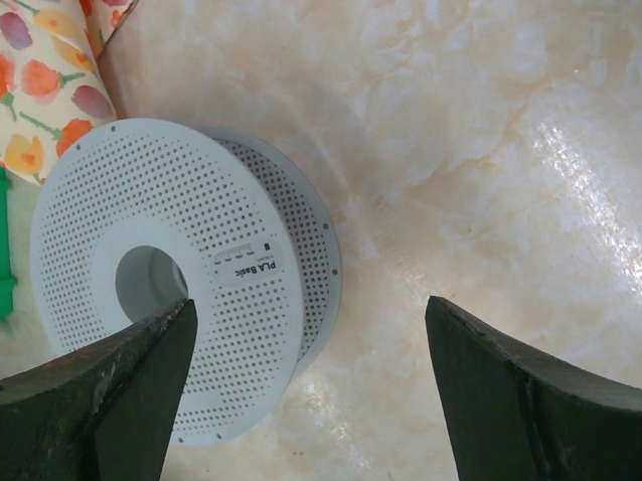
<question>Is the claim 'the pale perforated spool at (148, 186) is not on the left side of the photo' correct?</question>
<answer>no</answer>
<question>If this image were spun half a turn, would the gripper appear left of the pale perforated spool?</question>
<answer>yes</answer>
